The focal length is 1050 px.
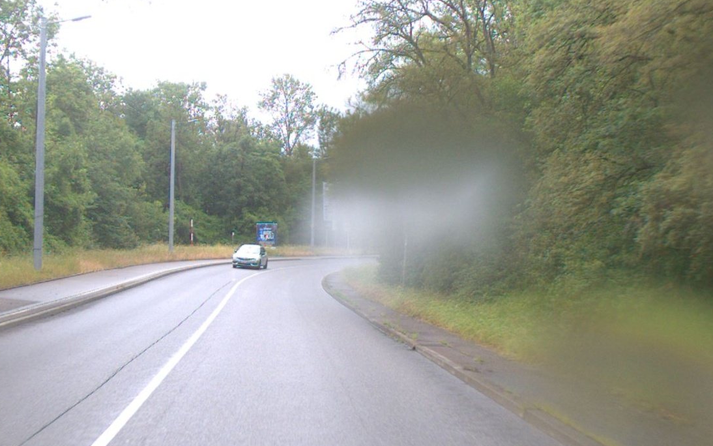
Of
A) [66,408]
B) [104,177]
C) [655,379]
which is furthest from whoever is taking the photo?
[104,177]

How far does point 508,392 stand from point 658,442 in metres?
3.18

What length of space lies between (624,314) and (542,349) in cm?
223

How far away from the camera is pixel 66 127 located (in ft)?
231

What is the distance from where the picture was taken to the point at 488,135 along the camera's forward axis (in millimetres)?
30036

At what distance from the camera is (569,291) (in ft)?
66.1

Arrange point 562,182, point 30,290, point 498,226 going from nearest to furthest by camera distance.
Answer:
point 562,182, point 30,290, point 498,226

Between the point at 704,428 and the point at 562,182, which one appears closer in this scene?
the point at 704,428

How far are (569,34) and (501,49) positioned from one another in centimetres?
1715

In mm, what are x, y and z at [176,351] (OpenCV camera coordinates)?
(-2845, 1943, 16488)

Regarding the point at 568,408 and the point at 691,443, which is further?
the point at 568,408

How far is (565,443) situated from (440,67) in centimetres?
2694

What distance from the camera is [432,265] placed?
35794 mm

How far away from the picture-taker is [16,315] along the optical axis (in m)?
21.5

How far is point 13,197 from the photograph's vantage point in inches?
1789

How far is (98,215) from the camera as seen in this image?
63.4m

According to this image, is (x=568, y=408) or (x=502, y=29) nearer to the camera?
(x=568, y=408)

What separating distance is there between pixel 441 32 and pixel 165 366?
78.4 ft

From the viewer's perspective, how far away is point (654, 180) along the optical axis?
1770cm

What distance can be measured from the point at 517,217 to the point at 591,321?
8857mm

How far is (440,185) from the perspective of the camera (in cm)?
2889

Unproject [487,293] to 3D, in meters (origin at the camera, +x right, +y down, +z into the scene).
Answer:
(3.72, 1.92, 30.04)

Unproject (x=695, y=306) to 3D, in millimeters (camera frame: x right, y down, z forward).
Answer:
(5536, 1310, 17479)
